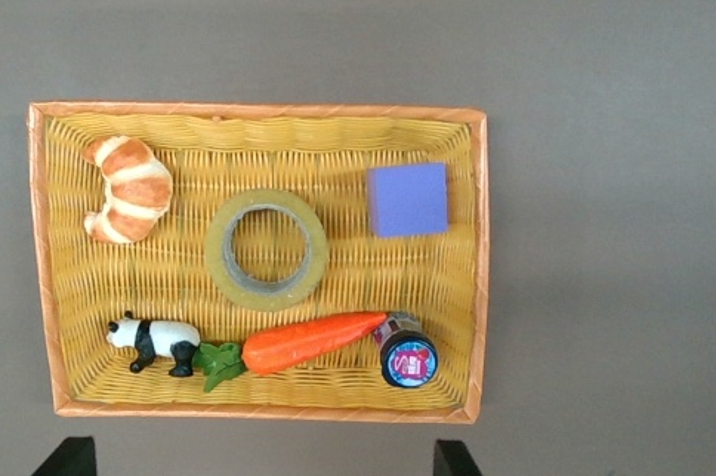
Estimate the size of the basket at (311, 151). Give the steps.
True size: about 39.7 cm
Opposite edges: (38, 258), (488, 265)
Apparent size = sqrt((488 - 38)^2 + (265 - 258)^2) = 450 px
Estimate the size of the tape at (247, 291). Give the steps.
True size: about 11.1 cm
Opposite edges: (204, 250), (327, 250)
Apparent size = 327 - 204 = 123 px
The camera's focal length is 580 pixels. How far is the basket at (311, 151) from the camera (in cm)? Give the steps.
Depth = focal length * true size / apparent size = 580 * 39.7 / 450 = 51.2 cm
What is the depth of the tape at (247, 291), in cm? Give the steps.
Depth = focal length * true size / apparent size = 580 * 11.1 / 123 = 52.3 cm
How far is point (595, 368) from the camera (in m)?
0.59
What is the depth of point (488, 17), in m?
0.54
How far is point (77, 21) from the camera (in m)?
0.54
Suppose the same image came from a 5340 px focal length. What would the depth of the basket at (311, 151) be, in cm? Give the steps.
Depth = focal length * true size / apparent size = 5340 * 39.7 / 450 = 471.1 cm
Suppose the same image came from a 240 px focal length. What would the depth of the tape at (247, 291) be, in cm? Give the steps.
Depth = focal length * true size / apparent size = 240 * 11.1 / 123 = 21.7 cm
